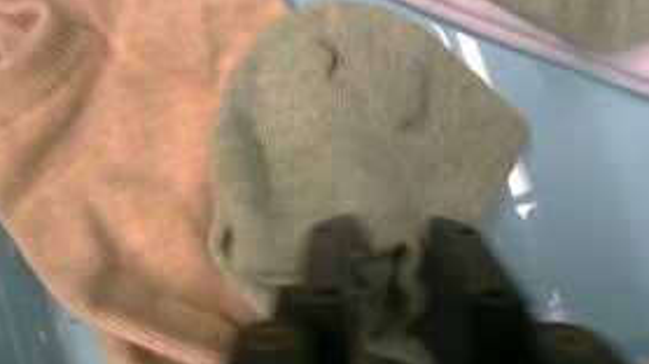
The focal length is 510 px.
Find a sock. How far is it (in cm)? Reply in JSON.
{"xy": [370, 134], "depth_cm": 9.7}
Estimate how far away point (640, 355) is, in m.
0.136
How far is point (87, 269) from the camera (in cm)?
12.0
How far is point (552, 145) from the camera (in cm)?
14.6
